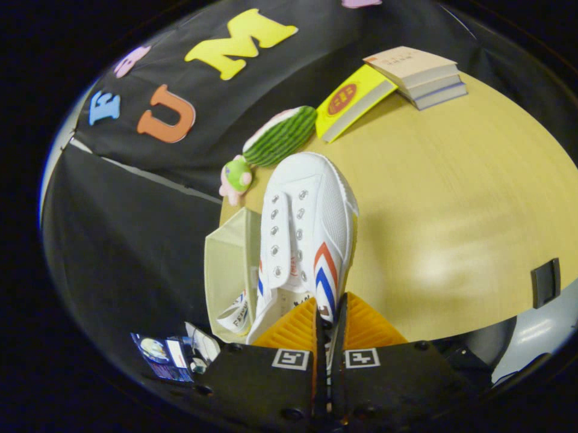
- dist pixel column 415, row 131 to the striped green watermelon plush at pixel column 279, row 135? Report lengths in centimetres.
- 36.6 cm
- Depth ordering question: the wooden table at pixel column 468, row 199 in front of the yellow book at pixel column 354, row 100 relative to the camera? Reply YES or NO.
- YES
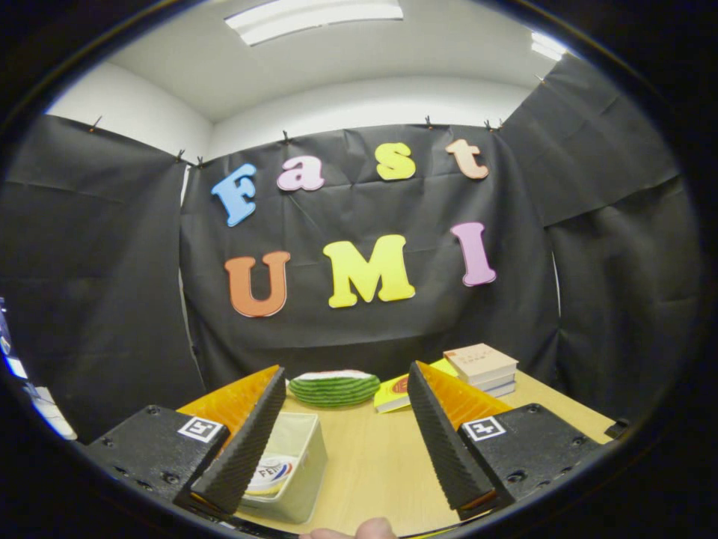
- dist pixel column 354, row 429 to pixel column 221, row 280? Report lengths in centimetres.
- 88.0 cm
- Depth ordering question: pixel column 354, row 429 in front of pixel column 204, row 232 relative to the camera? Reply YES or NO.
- YES
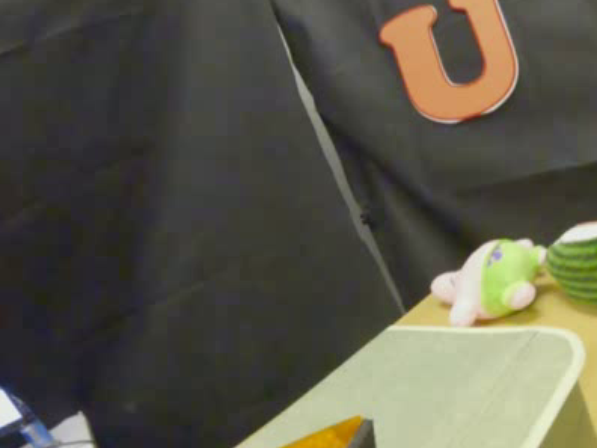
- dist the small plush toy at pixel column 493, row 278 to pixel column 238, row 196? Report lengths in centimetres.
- 66.1 cm
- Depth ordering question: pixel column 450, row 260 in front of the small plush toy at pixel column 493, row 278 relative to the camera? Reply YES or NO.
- NO
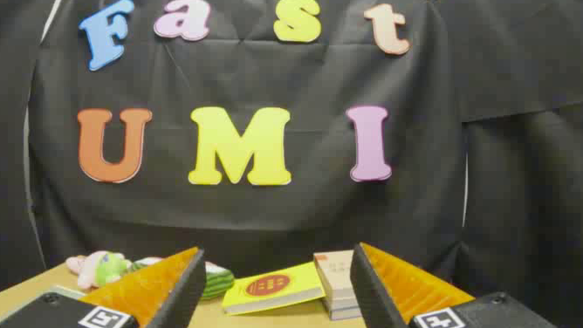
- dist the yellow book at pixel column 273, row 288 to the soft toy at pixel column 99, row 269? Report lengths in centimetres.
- 50.3 cm
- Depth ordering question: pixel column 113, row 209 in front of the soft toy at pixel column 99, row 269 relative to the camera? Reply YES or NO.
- NO
